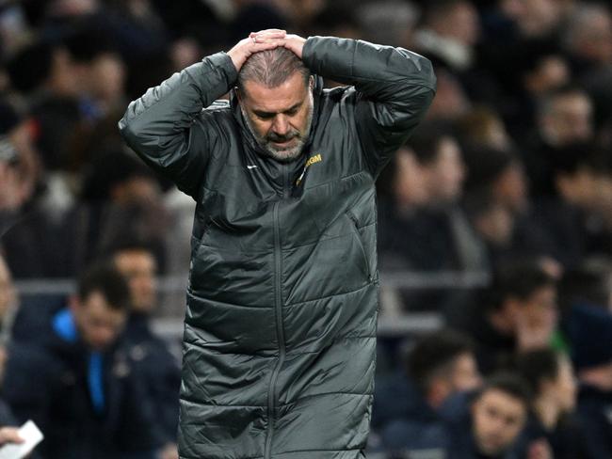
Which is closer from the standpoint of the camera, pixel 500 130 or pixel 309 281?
pixel 309 281

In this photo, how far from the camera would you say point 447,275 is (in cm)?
1872

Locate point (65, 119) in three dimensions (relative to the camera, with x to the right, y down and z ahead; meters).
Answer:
(-1.46, -0.66, 20.17)

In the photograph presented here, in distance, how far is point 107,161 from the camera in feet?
60.0

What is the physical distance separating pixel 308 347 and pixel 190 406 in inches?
19.4

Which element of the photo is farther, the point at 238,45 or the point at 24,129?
the point at 24,129

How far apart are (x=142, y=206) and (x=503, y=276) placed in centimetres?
237

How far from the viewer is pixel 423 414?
17.2 metres

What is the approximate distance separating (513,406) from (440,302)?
2554mm

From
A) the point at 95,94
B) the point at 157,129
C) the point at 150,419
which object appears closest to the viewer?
the point at 157,129

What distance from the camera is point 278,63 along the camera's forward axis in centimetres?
1041

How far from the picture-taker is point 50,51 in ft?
69.8

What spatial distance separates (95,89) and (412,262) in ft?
13.1

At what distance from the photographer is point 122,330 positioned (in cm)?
1659

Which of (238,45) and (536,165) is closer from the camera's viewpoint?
(238,45)

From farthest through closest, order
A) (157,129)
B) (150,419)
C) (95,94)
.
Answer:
(95,94)
(150,419)
(157,129)

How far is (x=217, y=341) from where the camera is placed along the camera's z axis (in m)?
10.9

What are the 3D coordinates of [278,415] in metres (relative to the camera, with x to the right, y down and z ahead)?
(-0.09, 0.60, 10.77)

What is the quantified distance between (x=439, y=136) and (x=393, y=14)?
5186mm

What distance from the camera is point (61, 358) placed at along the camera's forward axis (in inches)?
628

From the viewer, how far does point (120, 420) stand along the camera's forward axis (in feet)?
52.8

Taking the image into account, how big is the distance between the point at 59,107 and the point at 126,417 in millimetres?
4546

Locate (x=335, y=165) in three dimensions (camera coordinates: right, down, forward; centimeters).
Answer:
(10, -21, 1080)
